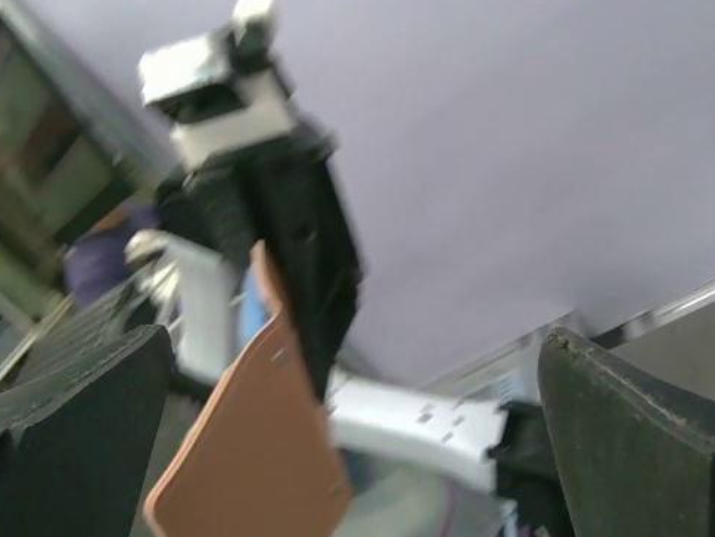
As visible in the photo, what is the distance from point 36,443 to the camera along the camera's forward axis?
8.9 centimetres

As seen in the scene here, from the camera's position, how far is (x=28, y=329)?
13.380 ft

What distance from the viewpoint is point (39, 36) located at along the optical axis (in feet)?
2.283

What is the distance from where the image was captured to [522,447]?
52.1cm

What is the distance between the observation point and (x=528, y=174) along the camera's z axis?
74.1 centimetres

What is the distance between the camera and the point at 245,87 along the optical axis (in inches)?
11.86

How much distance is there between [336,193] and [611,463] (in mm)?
248

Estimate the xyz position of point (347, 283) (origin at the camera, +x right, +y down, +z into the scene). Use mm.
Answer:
(-5, 8, 347)

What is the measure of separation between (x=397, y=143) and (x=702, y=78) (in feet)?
1.083

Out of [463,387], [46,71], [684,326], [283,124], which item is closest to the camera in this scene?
[283,124]

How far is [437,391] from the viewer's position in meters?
0.910

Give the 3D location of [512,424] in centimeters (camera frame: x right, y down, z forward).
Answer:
(13.1, 13.2, 54.1)

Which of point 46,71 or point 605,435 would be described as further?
point 46,71

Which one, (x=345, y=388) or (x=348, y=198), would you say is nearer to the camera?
(x=345, y=388)

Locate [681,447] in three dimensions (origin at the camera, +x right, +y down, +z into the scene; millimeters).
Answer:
(42, 23, 82)

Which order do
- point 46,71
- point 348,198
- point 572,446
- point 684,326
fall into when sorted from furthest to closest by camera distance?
1. point 348,198
2. point 684,326
3. point 46,71
4. point 572,446

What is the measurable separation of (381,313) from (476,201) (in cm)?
21.2

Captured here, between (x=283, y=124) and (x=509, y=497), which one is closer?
(x=283, y=124)

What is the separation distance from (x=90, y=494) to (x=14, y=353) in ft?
14.400

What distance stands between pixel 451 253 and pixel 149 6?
0.452 metres

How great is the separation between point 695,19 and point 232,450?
0.651 meters

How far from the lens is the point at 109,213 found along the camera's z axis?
2.235ft

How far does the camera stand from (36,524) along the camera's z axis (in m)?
0.089
